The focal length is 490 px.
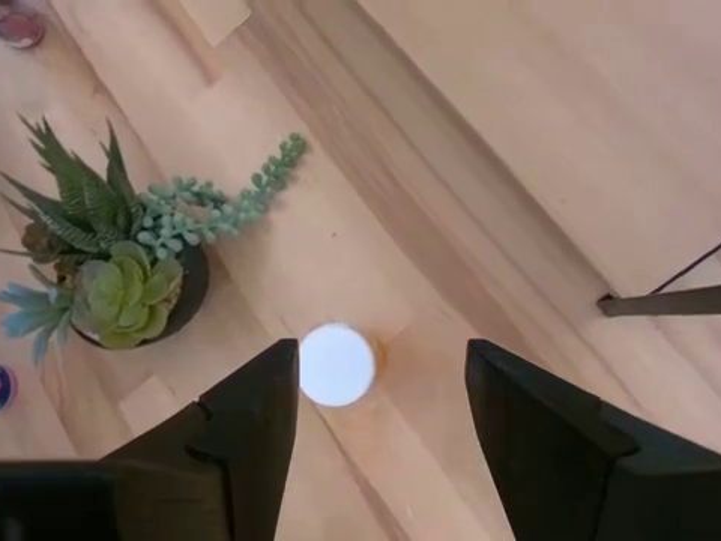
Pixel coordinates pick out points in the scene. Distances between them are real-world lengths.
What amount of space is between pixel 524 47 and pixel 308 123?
155mm

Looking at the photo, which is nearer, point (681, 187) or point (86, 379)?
point (681, 187)

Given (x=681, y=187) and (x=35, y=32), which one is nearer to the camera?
(x=681, y=187)

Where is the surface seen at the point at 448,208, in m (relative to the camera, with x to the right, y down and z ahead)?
(0.059, -0.042, 0.332)

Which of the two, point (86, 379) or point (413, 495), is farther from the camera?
point (86, 379)

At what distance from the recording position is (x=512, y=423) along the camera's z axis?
0.084m

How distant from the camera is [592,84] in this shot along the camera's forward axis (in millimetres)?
278

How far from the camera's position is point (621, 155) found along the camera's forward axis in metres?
0.270

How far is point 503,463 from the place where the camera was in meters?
0.089

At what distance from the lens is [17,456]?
0.384 m

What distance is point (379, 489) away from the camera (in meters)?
0.321

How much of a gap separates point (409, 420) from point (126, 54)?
37.4 cm

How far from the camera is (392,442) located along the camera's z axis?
323 millimetres

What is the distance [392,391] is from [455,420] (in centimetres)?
4.4

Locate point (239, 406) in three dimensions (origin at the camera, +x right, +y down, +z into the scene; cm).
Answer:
(-1.8, 2.0, 7.2)

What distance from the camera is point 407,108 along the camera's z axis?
34.6 cm

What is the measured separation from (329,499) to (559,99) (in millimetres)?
289
